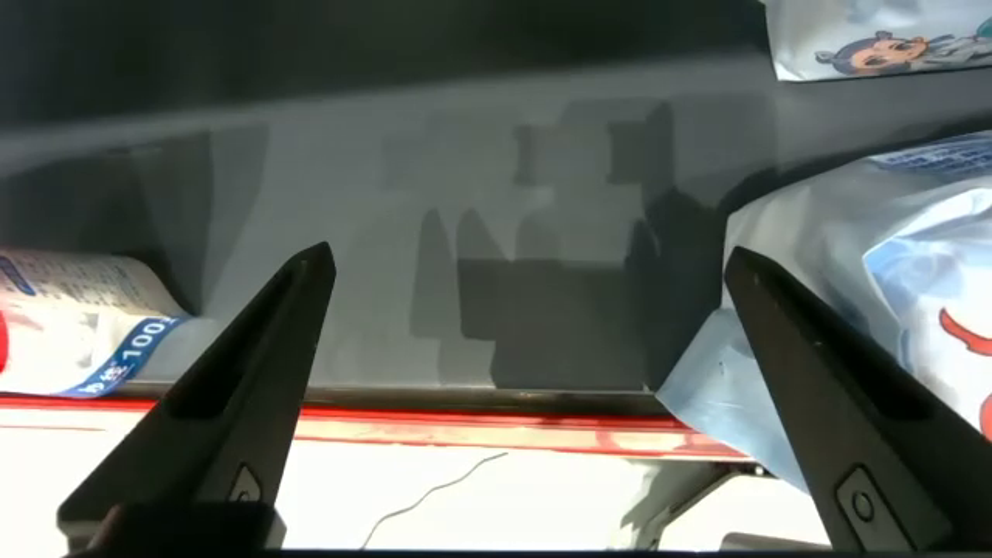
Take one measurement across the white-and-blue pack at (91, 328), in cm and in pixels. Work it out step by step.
Actual span ≈ 6.2 cm
Edge pixels: (87, 397), (97, 255)
Apparent span = √((97 − 87)² + (397 − 255)²) = 142 px
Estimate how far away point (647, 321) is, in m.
0.195
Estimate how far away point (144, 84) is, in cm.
25.1
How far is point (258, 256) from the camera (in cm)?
22.6
